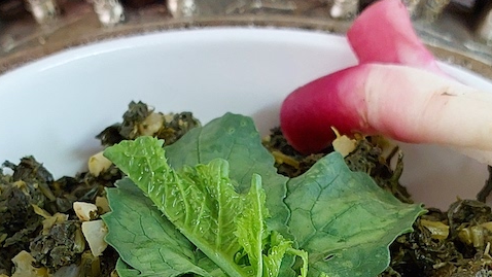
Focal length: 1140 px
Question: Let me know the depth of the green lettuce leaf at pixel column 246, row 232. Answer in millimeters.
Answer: 238

